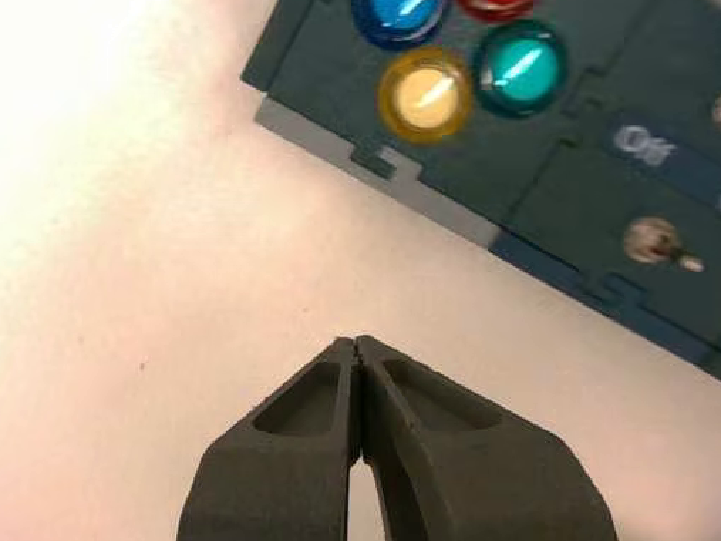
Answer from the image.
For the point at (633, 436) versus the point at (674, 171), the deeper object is the point at (633, 436).
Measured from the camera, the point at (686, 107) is 22.9 centimeters away.
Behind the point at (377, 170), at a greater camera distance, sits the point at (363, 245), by 9.7 centimeters.
